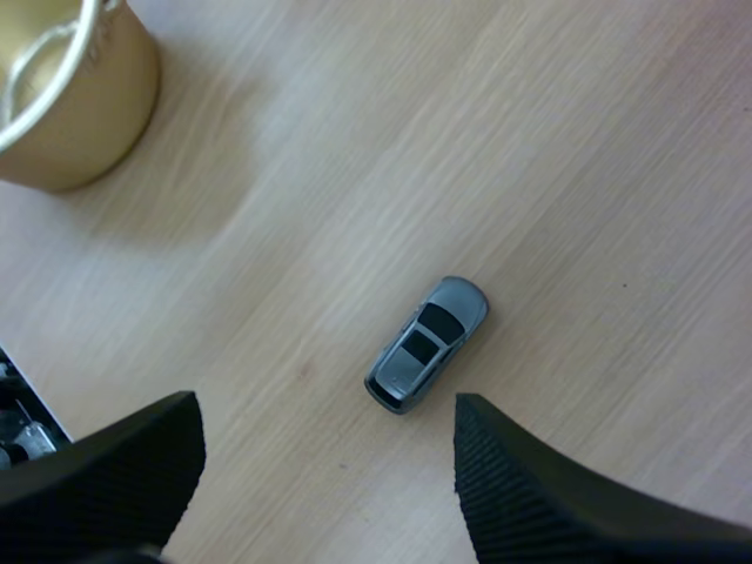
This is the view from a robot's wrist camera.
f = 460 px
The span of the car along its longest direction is 0.07 m.
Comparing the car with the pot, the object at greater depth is the pot.
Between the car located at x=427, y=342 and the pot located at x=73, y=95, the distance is 0.21 m.
